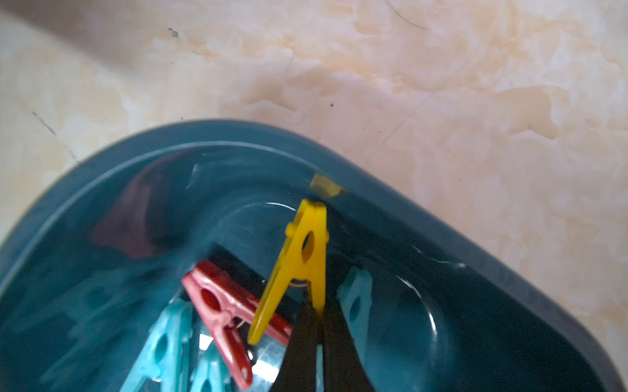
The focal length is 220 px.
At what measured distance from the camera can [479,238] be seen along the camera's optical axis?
12.3 cm

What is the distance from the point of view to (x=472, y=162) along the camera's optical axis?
0.407 ft

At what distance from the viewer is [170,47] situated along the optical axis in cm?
11.4

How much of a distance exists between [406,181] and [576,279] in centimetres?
11.3

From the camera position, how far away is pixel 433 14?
12.4 centimetres

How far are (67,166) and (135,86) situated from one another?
0.158ft

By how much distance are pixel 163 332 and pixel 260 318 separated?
0.061m

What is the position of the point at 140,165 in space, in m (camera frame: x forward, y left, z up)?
(0.060, 0.046, 0.008)

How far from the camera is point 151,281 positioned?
10.3 centimetres

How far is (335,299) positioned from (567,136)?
0.524 feet

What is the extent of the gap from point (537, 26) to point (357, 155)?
0.129m

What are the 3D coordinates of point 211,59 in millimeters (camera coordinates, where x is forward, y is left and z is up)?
(115, 53, 67)

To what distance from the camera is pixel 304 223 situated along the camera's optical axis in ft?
0.255

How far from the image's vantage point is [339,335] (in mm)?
73

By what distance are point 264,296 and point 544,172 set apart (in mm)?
164

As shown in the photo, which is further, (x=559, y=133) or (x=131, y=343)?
(x=559, y=133)

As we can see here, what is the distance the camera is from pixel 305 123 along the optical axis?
0.388 ft

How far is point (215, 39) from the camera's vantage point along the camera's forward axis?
4.55 inches

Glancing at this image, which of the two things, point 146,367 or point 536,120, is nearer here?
point 146,367

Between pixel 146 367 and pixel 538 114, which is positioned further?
pixel 538 114

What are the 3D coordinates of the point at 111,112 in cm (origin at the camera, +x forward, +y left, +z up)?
(11.0, 10.1, 3.9)
